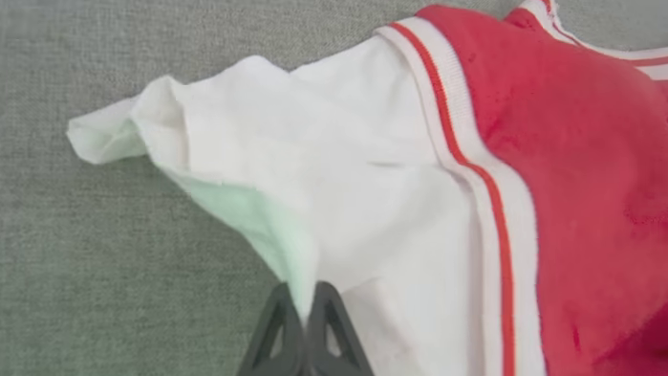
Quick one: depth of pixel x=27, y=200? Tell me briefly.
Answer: It's about 5.4 inches away.
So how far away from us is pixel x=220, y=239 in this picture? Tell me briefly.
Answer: Roughly 5.9 inches from the viewpoint.
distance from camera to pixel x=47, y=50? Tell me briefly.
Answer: Approximately 6.3 inches.
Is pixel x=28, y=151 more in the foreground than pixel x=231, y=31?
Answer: Yes
